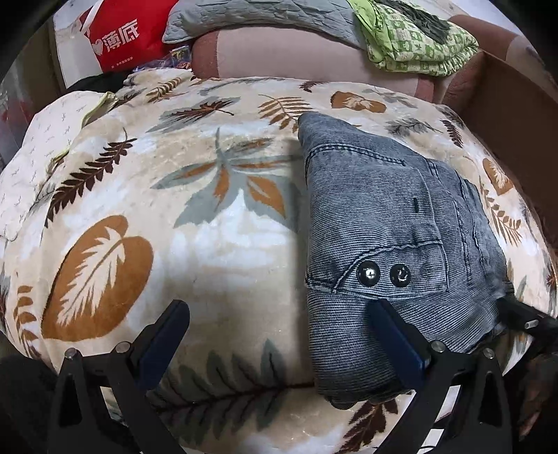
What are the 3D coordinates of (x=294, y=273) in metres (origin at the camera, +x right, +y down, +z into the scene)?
(0.011, 0.023, 0.145)

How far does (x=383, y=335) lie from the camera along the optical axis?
0.083 m

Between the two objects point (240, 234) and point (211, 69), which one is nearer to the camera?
point (240, 234)

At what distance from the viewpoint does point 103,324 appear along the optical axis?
0.359 feet

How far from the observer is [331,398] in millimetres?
89

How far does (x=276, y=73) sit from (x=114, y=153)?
0.479 m

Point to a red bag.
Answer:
(118,35)

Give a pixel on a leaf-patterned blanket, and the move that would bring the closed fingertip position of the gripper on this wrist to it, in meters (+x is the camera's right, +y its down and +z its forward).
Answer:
(195,251), offset (-0.061, -0.026, 0.019)

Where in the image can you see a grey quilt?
(265,17)

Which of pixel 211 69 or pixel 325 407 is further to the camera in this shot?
pixel 211 69

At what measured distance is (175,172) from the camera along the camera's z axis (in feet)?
0.658

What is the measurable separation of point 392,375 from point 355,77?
0.679m

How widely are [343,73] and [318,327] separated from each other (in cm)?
65.0

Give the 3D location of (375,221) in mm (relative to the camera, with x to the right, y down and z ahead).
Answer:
(58, -11, 118)

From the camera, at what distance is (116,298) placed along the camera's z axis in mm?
121

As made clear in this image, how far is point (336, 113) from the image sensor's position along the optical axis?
11.98 inches

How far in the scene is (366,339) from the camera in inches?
3.59

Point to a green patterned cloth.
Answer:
[415, 42]

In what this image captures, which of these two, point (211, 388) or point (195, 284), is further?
point (195, 284)

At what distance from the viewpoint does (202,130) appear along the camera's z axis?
0.248 meters

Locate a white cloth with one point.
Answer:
(45, 139)

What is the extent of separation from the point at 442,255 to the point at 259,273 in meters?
0.126

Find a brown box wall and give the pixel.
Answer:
(515,115)
